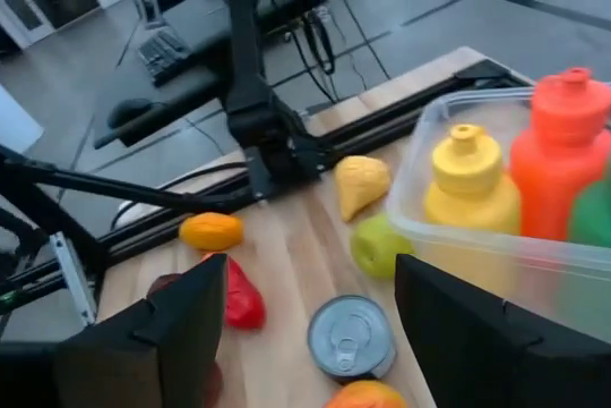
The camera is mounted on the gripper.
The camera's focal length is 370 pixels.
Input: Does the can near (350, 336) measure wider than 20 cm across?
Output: No
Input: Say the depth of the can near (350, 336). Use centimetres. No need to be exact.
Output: 37 cm or so.
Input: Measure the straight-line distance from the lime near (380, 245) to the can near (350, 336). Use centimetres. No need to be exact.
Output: Around 10 cm.
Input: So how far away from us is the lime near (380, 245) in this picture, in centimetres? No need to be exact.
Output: Close to 39 cm.
